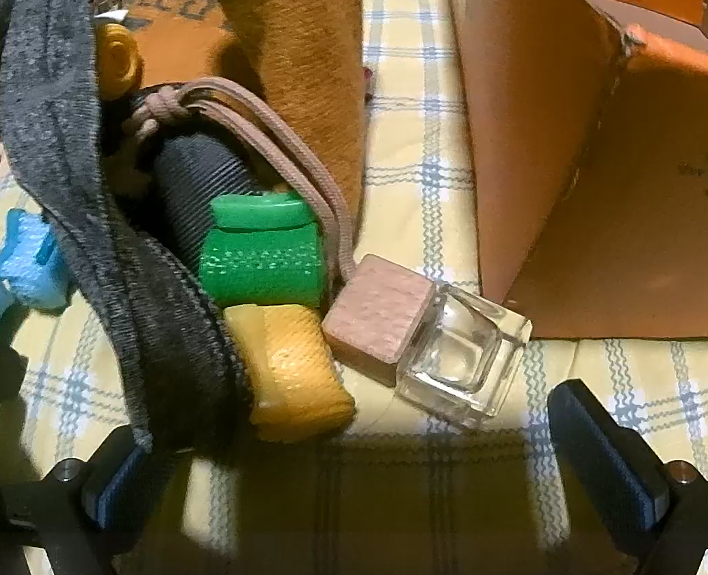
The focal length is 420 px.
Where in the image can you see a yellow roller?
(296, 372)

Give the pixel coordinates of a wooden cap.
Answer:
(378,314)

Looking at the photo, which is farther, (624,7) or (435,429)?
(624,7)

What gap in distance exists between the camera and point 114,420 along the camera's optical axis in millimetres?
128

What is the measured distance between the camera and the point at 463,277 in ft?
0.448

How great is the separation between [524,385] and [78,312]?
16.9 centimetres

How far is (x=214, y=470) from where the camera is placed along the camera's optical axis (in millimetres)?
119

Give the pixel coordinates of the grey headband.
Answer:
(111, 243)

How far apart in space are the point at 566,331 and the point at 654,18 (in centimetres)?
29.9

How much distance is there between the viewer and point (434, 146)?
0.159 m

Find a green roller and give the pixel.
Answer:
(263,250)

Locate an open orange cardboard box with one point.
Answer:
[692,161]

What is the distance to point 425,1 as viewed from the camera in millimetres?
217

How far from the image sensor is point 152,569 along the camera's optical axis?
0.101 m

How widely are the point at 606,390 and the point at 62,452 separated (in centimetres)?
19.3

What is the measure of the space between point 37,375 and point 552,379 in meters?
0.192

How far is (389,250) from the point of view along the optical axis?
13.9cm

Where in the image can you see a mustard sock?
(289, 9)

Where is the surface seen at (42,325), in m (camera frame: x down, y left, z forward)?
(0.018, 0.131, 0.142)

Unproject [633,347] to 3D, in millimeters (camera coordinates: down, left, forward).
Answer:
(23, -97, 123)

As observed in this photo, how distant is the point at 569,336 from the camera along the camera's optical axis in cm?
12.5

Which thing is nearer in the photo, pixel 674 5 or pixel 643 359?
pixel 643 359
